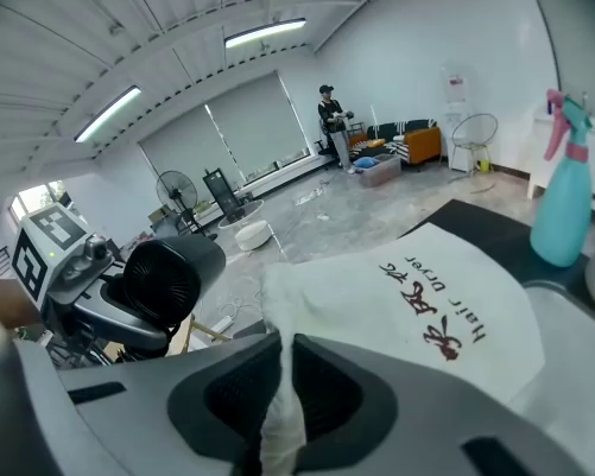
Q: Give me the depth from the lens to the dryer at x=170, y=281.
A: 0.12 m
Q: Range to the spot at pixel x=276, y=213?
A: 2.85 m
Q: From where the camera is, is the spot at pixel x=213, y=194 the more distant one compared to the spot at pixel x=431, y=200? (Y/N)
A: Y
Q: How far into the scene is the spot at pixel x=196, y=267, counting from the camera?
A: 0.13 m
